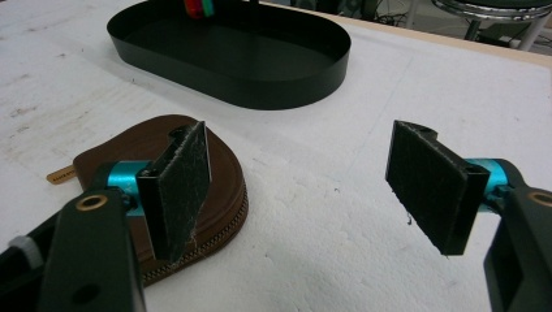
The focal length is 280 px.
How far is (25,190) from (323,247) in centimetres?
20.6

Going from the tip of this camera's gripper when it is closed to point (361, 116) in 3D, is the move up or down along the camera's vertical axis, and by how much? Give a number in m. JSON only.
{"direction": "up", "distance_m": 0.042}

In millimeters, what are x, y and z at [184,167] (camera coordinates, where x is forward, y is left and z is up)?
(89, 29, -3)

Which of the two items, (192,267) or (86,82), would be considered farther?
(86,82)

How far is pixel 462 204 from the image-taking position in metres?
0.075

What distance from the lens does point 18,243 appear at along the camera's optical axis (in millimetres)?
65

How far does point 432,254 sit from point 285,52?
249 millimetres

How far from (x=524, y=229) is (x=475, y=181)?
0.015 metres

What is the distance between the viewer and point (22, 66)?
12.74 inches

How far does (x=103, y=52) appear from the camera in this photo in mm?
341

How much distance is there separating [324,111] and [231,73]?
111 mm

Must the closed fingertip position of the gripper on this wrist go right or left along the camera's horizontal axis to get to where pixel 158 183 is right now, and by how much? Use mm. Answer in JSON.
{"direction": "left", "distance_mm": 39}

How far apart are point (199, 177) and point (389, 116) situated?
187mm

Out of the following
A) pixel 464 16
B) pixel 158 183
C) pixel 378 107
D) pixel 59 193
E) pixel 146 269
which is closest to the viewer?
pixel 158 183

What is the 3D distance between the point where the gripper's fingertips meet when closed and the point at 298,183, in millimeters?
79

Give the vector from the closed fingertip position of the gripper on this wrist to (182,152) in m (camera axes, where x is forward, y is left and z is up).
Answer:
(-0.023, 0.038, 0.009)

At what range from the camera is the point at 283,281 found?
146 millimetres

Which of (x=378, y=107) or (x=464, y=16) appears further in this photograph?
(x=464, y=16)

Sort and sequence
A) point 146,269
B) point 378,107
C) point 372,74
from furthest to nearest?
point 372,74
point 378,107
point 146,269

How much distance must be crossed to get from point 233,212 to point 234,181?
0.018 metres

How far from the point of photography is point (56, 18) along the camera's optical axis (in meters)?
0.431

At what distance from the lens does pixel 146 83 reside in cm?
28.6

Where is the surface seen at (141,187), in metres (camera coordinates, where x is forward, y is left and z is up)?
(0.074, 0.035, -0.008)

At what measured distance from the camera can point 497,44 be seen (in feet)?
5.089

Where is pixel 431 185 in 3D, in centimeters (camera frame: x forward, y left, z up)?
(8.6, -4.8, -0.9)

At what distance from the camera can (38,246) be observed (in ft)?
0.218

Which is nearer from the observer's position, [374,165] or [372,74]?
[374,165]
